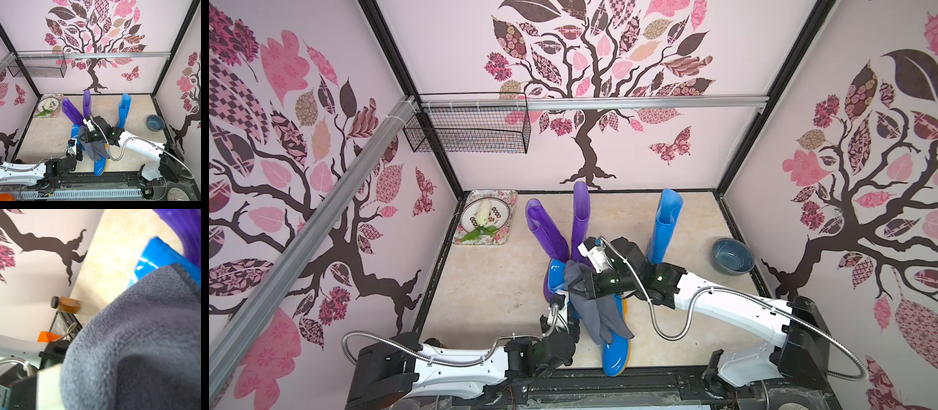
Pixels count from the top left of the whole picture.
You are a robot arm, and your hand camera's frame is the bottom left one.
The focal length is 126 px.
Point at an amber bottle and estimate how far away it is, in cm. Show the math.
Position in the image: (69, 304)
Endpoints: (51, 302), (81, 307)
Apparent span = √((81 − 51)² + (307 − 302)²) = 30 px
Real span ≈ 11.2 cm
Depth = focal length × real span / apparent span = 126 × 11.2 / 30 = 47.0 cm
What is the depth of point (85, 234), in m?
0.570
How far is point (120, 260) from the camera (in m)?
0.388
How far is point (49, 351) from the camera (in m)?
0.319
